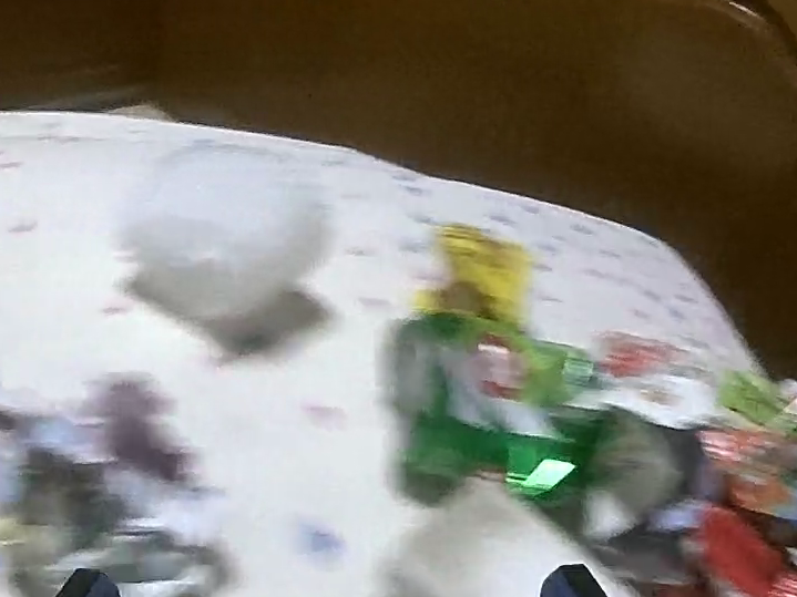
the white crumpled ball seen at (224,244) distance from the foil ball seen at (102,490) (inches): 4
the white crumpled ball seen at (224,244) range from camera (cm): 25
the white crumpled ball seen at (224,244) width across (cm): 8
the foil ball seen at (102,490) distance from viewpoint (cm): 17
